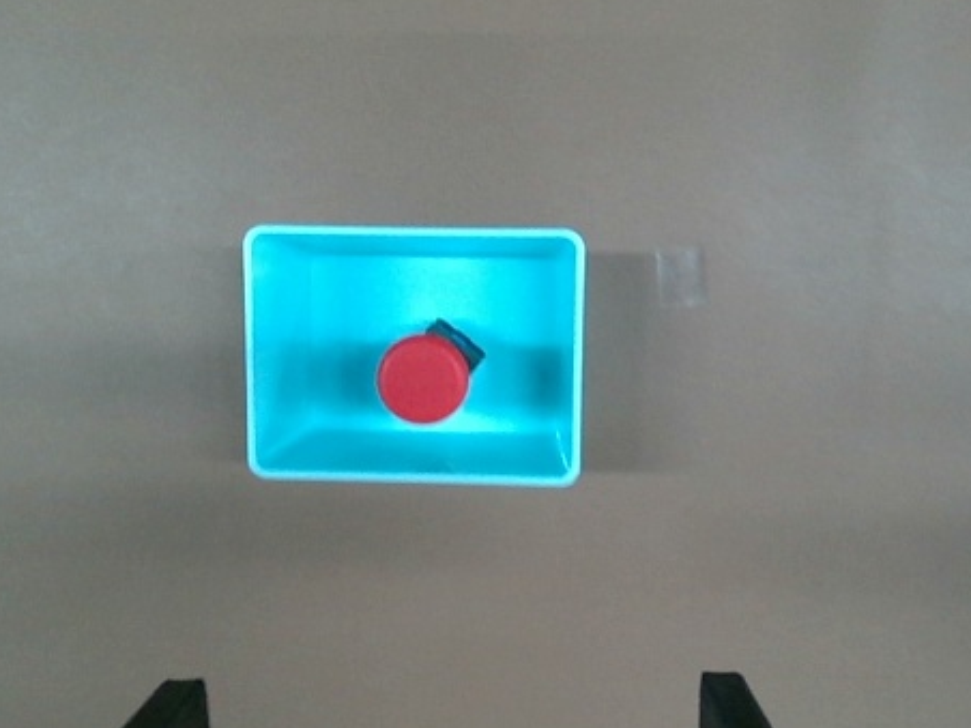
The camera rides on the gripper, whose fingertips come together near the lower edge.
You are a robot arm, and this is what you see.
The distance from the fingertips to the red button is 20.0 cm.
